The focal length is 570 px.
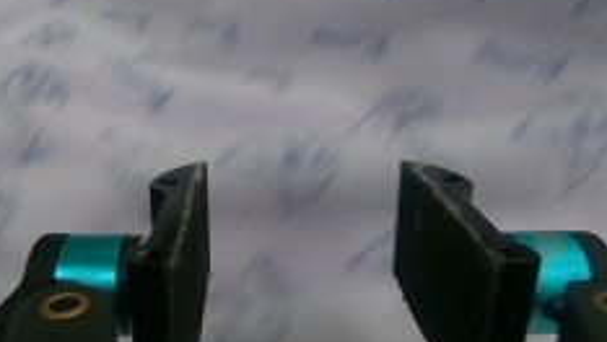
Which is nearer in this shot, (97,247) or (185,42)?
(97,247)

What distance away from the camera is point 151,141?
0.628ft

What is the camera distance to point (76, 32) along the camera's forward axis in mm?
231

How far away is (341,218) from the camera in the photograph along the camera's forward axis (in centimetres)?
17.2

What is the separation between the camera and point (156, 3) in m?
0.236

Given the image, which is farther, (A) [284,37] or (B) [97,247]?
(A) [284,37]

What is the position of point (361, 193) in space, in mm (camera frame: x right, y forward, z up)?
(17, 177, -7)

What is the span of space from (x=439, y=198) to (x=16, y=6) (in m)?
0.225

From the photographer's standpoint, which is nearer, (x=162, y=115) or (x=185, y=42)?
(x=162, y=115)

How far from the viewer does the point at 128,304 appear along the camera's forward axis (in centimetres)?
7.3

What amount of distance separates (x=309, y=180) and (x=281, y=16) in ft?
0.248

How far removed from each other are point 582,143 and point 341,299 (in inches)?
3.64

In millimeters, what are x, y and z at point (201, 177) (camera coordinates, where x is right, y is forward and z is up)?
(-20, 107, -1)

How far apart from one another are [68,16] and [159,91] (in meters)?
0.069

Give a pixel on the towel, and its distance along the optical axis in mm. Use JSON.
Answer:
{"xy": [346, 34], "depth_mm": 218}

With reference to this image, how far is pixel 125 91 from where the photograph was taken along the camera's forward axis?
0.680ft

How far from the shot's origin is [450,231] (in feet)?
0.288

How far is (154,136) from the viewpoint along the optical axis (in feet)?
0.635
